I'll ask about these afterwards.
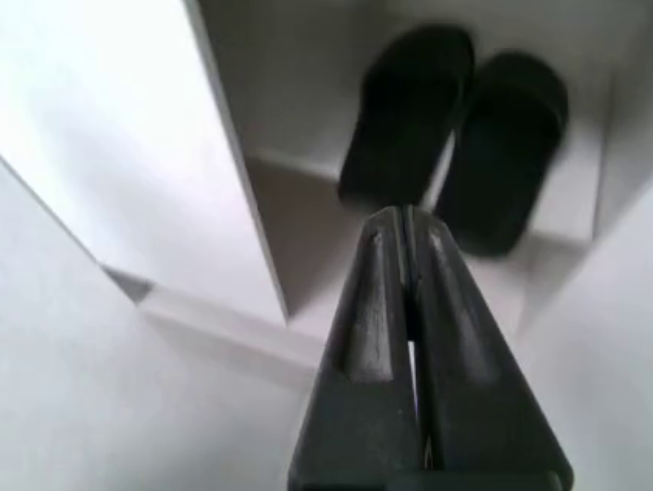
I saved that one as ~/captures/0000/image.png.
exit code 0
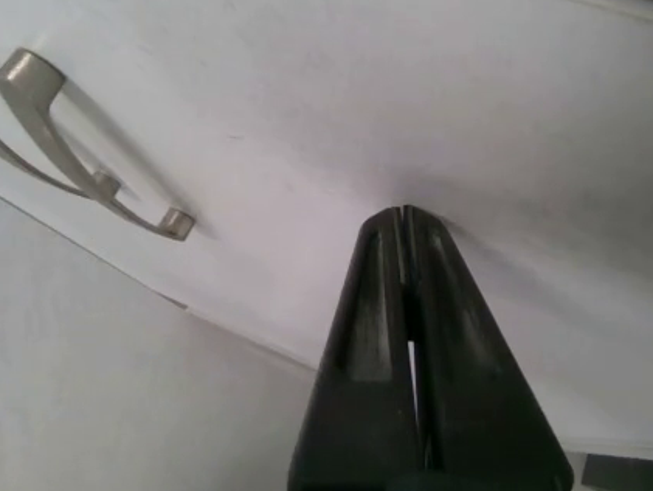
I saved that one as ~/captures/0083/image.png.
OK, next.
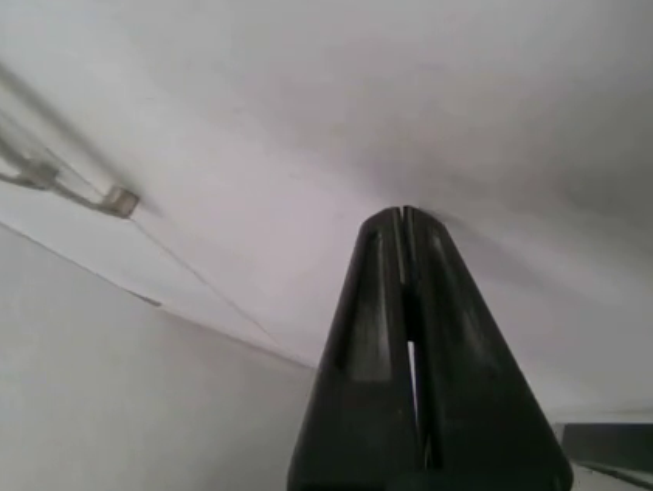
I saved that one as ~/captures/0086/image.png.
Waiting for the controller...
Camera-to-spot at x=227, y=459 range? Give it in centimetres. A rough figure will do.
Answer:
90 cm or so.
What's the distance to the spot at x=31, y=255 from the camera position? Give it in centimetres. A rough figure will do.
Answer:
Somewhere near 103 cm.
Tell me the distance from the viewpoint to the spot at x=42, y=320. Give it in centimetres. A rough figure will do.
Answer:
I'd estimate 101 cm.
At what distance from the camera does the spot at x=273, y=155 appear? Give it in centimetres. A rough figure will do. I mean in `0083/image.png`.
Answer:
Its depth is about 20 cm.
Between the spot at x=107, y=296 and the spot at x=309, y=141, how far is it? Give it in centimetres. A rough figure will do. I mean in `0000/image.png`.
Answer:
Straight line: 52 cm.
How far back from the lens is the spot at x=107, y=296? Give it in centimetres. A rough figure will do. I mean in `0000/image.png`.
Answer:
Estimated at 82 cm.
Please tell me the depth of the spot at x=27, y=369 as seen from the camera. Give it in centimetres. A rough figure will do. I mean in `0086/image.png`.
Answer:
About 99 cm.
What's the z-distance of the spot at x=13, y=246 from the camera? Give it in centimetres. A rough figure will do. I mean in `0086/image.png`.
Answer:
The camera is 104 cm from the spot at x=13, y=246.
